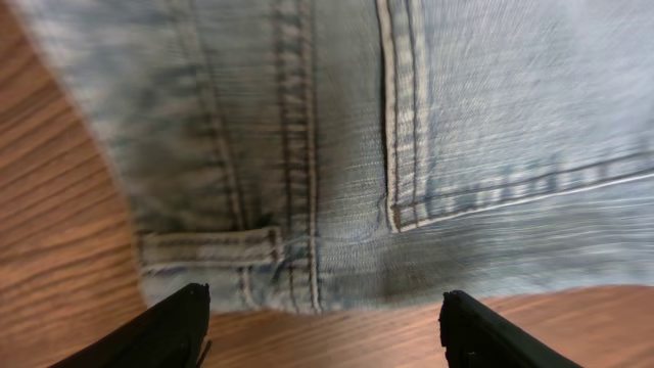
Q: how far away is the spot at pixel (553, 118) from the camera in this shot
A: 11.1 cm
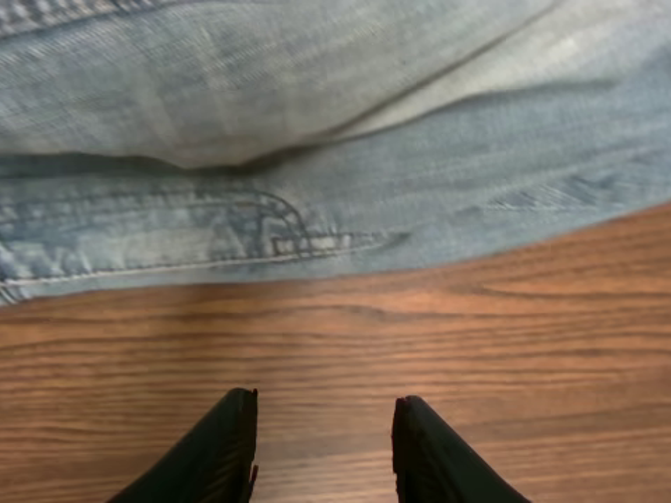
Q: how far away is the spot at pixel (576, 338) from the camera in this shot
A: 24.6 cm
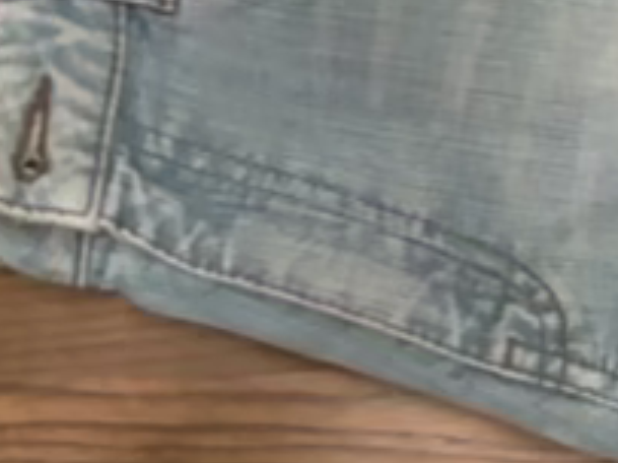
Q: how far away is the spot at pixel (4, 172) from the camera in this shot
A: 26.4 cm
